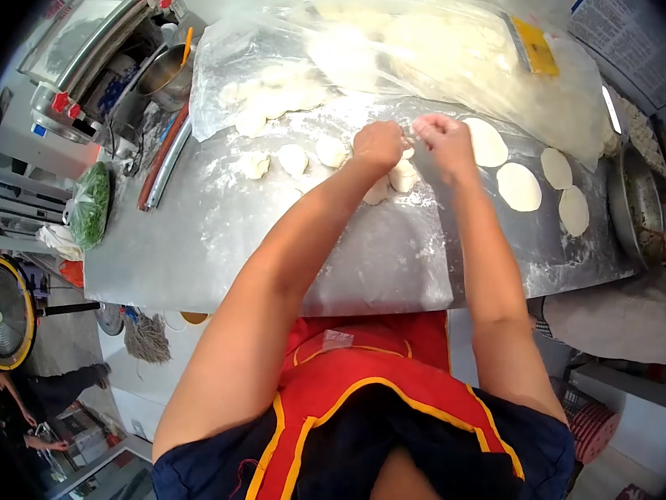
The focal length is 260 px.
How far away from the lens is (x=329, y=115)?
451mm

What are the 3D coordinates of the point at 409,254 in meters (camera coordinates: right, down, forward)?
(0.129, 0.007, 0.422)

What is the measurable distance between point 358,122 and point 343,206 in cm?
24.6

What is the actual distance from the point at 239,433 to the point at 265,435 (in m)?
0.021

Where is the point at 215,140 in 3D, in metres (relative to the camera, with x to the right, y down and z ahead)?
(-0.247, -0.226, 0.456)

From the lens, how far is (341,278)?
1.400 ft

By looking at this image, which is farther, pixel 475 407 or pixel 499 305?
pixel 499 305

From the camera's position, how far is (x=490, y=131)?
43.5 centimetres

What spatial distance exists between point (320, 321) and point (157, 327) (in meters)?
1.282

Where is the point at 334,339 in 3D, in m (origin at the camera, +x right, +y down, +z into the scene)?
(0.002, 0.143, 0.395)

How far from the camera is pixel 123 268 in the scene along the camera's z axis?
17.58 inches

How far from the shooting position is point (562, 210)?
40.7cm

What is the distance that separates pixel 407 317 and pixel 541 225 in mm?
363

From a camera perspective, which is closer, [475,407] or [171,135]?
[475,407]

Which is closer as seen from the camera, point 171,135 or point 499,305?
point 499,305

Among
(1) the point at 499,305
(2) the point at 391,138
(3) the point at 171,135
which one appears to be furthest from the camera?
(3) the point at 171,135

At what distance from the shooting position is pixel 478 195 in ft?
0.944

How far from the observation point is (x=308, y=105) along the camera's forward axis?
1.466 ft

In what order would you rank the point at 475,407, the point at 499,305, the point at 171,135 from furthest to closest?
the point at 171,135, the point at 499,305, the point at 475,407

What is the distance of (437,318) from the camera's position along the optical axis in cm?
51.4

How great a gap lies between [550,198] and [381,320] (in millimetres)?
485

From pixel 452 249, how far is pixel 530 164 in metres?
0.299

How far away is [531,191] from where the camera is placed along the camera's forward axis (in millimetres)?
419
